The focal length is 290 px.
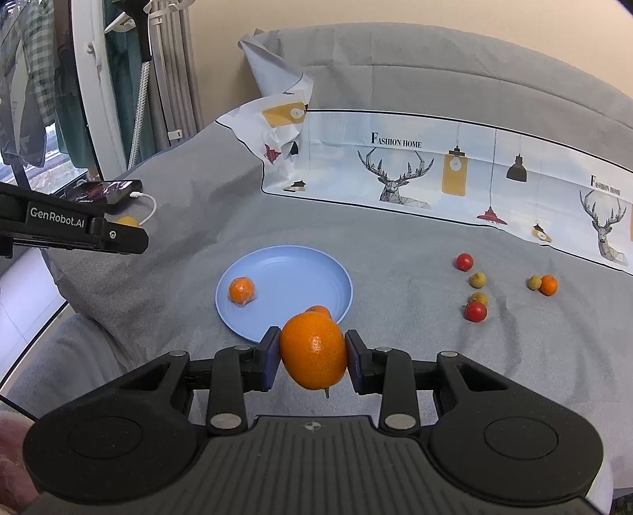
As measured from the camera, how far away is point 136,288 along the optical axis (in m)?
0.37

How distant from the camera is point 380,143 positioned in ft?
2.25

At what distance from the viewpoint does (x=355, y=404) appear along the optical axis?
0.31 m

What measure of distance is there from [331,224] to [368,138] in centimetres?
27.6

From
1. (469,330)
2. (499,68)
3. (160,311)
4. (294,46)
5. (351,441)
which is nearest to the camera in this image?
(351,441)

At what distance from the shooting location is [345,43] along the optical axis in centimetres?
59.1

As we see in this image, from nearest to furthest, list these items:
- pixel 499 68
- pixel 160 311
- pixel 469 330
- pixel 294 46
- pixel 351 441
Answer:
pixel 351 441
pixel 469 330
pixel 160 311
pixel 499 68
pixel 294 46

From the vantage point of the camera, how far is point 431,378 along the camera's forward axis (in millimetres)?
89

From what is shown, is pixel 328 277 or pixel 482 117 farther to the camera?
pixel 482 117

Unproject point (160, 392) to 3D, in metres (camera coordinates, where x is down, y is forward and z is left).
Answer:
(0.033, 0.065, 0.040)

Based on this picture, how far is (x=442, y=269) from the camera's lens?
18.88 inches

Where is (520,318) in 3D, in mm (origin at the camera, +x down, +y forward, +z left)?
(83, 377, -322)

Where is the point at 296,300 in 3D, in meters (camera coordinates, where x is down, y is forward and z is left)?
(0.051, 0.431, 0.026)

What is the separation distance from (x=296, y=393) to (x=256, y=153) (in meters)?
0.52

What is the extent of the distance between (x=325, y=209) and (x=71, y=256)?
1.636 ft

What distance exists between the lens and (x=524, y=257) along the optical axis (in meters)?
0.49

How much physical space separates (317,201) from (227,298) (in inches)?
13.24

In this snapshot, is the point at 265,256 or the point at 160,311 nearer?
the point at 160,311

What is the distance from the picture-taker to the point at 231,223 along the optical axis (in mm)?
578

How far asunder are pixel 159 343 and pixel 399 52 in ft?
2.56

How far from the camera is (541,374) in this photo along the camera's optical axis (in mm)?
299

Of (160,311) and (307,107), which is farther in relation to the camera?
(307,107)

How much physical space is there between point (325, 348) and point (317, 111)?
2.350 ft
